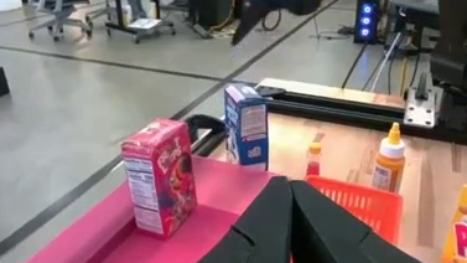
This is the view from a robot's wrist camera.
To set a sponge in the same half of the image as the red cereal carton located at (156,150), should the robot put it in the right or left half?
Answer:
left
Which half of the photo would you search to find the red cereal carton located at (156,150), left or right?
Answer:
left
